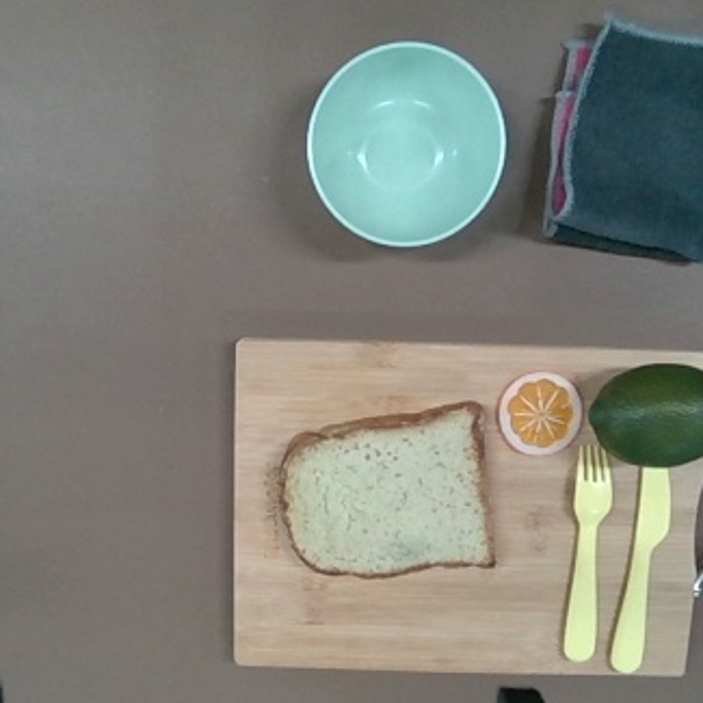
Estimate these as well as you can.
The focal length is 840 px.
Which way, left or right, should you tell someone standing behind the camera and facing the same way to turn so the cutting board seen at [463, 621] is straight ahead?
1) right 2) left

1) right

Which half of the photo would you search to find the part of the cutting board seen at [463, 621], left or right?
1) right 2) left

1) right

